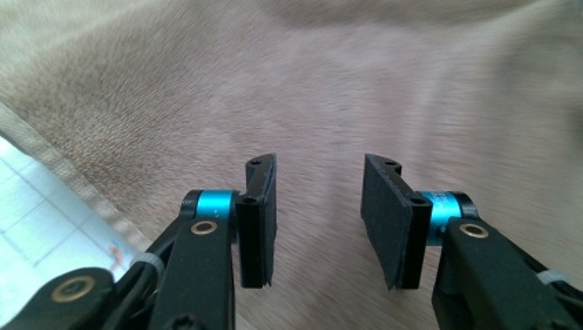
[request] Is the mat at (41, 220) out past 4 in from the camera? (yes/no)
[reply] yes
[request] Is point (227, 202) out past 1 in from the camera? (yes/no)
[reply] yes
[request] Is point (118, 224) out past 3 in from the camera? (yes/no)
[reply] yes
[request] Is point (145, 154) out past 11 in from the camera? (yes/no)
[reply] no
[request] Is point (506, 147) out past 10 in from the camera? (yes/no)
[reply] no
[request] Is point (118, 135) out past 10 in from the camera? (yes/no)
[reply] no
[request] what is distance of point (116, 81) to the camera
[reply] roughly 6.7 in
